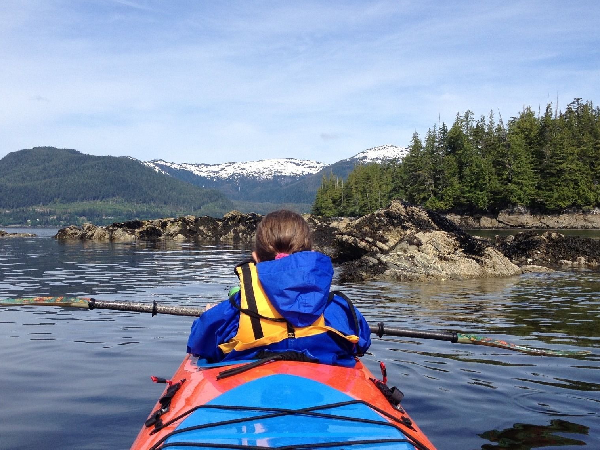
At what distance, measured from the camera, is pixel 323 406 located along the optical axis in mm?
2906

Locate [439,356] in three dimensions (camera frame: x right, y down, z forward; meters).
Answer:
(1.97, 1.87, 7.73)

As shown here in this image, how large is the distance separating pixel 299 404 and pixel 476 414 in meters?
3.12

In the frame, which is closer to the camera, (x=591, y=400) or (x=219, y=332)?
(x=219, y=332)

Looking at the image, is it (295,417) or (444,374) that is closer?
(295,417)

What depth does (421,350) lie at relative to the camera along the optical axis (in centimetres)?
819

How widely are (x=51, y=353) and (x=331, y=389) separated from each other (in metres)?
6.04

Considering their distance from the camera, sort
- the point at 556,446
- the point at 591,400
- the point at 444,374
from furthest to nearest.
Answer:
the point at 444,374 > the point at 591,400 > the point at 556,446

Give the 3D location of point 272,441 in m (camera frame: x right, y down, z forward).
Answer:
(-0.13, 1.02, 2.53)

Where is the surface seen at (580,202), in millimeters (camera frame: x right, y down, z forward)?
(41093, -3300, 80913)

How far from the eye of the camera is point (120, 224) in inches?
1980

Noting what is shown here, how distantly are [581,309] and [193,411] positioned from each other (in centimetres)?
1043

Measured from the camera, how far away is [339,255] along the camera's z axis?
70.8 feet

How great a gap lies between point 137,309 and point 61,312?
5983 millimetres

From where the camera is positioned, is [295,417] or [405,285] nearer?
[295,417]

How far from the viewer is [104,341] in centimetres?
859

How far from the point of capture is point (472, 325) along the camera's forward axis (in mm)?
9586

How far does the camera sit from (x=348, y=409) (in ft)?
9.82

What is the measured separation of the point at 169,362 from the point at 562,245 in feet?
60.4

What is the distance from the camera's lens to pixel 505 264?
17.7m

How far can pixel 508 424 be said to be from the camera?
16.7 ft

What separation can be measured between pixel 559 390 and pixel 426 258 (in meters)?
10.9

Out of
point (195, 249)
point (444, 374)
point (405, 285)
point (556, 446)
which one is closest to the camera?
point (556, 446)
